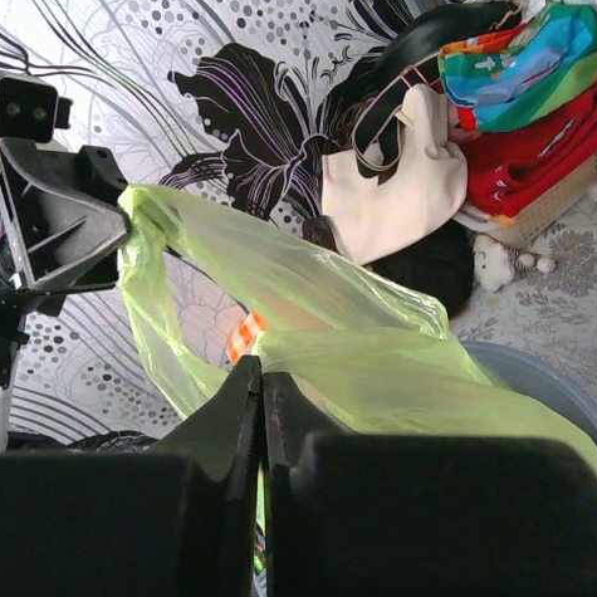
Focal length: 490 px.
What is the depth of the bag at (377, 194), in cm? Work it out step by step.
True size ≈ 23.8 cm
Opposite edges: (334, 229), (447, 140)
Size in pixels = √((447 − 334)² + (229 − 140)²) = 144 px
Distance = focal length × true size ÷ size in pixels = 490 × 23.8 ÷ 144 = 81.0 cm
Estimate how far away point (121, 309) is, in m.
0.86
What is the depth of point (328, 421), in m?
0.09
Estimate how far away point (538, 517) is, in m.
0.03
